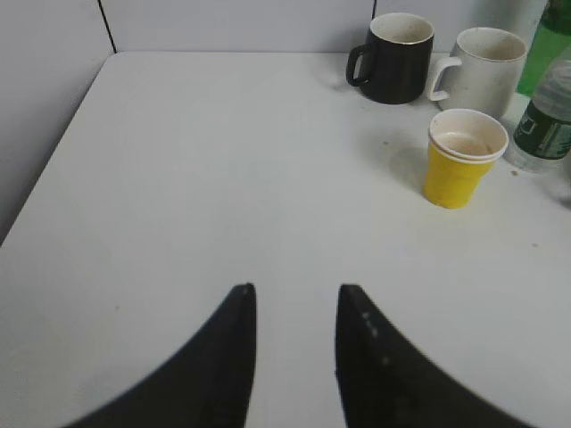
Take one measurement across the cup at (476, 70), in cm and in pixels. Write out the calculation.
Real size ≈ 9.4 cm
Endpoints: (441, 59), (516, 84)
Size in the image = √((516 − 441)² + (84 − 59)²) = 79 px
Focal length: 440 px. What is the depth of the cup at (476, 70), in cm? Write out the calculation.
Distance from the camera = focal length × real size / size in the image = 440 × 9.4 / 79 = 52.4 cm
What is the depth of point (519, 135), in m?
0.488
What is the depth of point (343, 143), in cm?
53.0
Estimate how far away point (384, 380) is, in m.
0.082
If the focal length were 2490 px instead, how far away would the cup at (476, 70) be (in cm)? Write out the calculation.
Distance from the camera = focal length × real size / size in the image = 2490 × 9.4 / 79 = 296.3 cm
